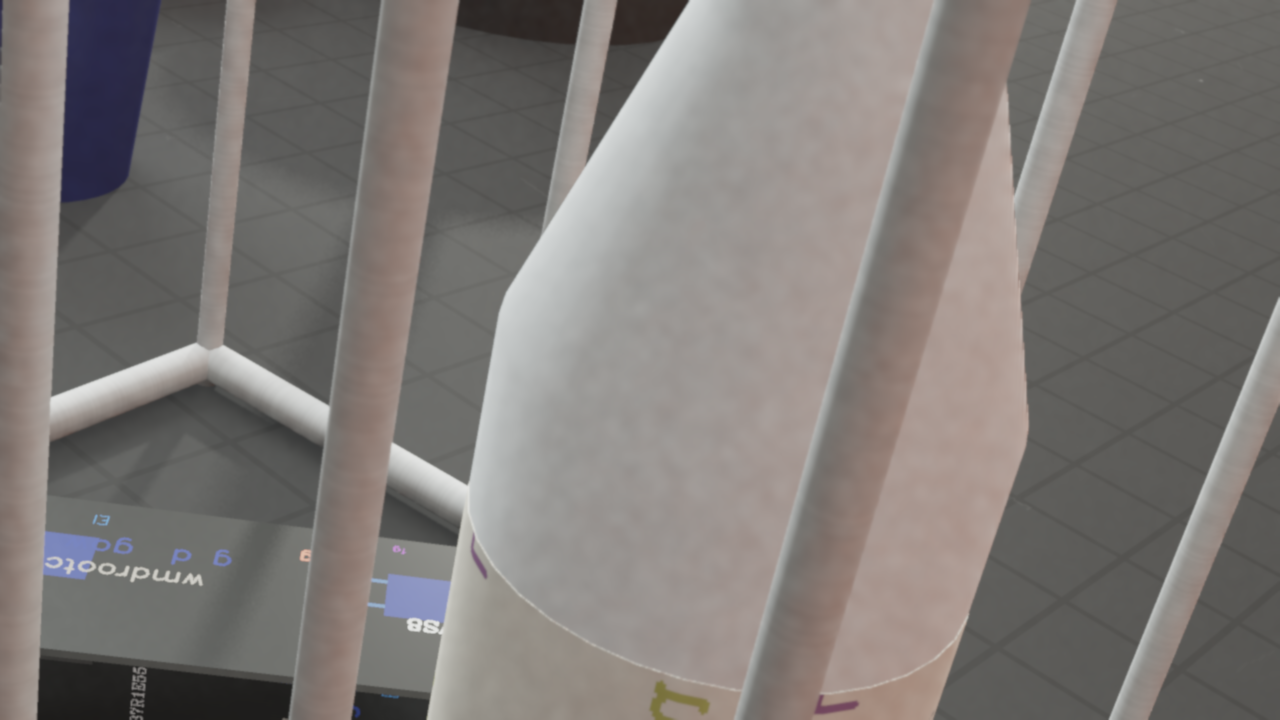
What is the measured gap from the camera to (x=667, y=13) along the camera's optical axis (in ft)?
2.415

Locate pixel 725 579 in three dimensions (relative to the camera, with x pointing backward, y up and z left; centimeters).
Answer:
(-17.9, -2.2, -0.9)

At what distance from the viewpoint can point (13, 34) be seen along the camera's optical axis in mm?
171

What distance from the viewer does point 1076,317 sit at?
57.5cm

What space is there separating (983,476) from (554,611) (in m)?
0.047

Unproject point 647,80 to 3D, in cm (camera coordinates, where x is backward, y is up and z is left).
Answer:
(-18.4, 2.9, -0.1)

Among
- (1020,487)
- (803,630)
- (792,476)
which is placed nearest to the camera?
(803,630)

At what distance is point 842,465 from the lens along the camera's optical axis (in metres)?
0.131

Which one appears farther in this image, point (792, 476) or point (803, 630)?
point (792, 476)

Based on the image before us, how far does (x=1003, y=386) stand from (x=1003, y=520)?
0.277m

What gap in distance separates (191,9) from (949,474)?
1.782 feet

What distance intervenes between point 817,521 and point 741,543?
0.044m

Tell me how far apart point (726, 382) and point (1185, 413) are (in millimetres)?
387

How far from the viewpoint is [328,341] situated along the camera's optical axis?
46.8 cm

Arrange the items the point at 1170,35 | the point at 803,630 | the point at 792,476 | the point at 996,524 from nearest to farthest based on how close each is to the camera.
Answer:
1. the point at 803,630
2. the point at 792,476
3. the point at 996,524
4. the point at 1170,35

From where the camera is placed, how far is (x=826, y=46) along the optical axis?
16.8 cm

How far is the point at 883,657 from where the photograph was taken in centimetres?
18.8

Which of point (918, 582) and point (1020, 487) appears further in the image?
point (1020, 487)

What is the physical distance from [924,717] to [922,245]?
0.095 m

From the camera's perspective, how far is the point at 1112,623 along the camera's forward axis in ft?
1.386

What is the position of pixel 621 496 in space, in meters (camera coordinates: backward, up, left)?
(-0.179, -0.014, 0.002)

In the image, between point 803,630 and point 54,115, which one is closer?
point 803,630

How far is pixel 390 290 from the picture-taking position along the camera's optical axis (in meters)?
0.154
